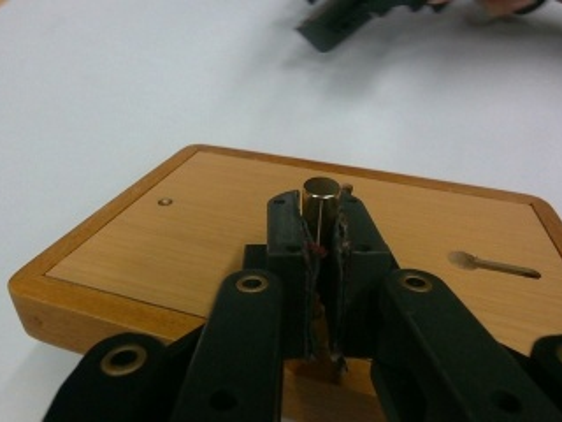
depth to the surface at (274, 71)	0.26 m
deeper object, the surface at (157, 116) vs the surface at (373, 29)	The surface at (373, 29)
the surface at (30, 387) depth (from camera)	0.16 m
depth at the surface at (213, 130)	0.23 m
